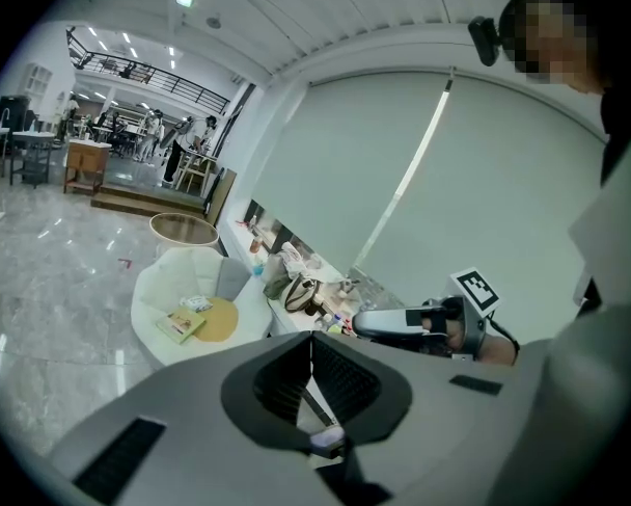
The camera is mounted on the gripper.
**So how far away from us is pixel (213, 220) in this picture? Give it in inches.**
88.6 inches.

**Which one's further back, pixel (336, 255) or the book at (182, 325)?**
Pixel (336, 255).

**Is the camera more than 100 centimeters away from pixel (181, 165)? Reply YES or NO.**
YES.

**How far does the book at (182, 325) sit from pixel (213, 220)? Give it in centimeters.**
211.8 centimeters.

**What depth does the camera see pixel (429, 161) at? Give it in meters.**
0.726 meters.

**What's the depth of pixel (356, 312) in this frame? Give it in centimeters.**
131.8 centimeters.

